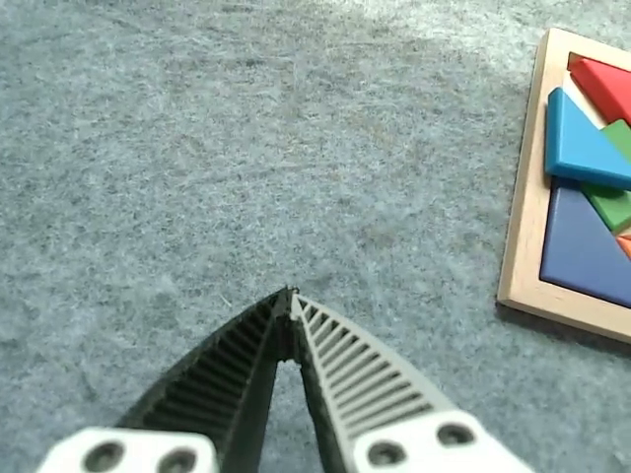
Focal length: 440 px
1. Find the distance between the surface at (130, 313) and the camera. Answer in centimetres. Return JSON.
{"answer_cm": 14.6}
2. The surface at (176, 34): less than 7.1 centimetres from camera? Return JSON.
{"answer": false}
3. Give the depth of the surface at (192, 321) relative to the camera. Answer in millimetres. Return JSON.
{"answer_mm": 148}
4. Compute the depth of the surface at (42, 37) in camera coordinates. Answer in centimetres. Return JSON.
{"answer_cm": 17.0}
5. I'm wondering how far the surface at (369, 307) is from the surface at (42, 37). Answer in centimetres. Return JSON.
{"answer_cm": 16.0}
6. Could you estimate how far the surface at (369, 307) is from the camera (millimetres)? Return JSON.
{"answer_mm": 156}
